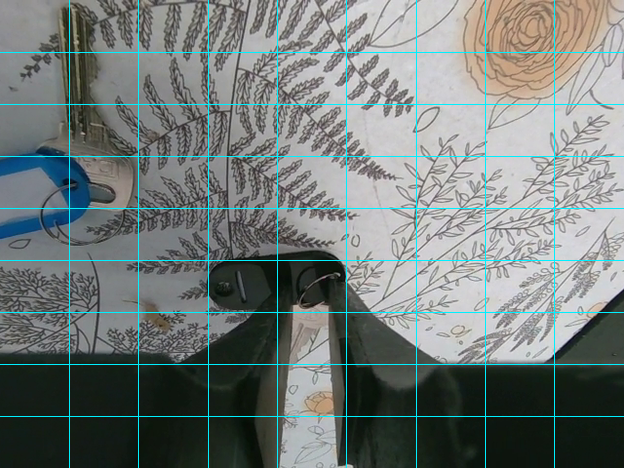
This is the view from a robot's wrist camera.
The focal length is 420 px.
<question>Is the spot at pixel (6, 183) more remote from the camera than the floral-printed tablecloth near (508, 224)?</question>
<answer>no</answer>
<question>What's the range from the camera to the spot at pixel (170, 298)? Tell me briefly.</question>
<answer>0.149 meters, roughly.</answer>
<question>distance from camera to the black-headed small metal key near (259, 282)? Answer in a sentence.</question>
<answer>That's 0.146 meters.</answer>
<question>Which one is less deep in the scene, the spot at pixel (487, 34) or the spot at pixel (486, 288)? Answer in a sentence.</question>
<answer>That would be the spot at pixel (487, 34).</answer>
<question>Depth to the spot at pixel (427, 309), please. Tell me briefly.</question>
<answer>0.171 meters from the camera.</answer>
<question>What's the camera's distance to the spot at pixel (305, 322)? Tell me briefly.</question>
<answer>Maybe 0.166 meters.</answer>
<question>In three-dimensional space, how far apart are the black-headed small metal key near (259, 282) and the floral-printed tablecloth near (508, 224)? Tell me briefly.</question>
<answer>Around 0.091 meters, point to point.</answer>
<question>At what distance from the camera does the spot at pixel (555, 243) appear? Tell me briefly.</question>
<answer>About 0.158 meters.</answer>
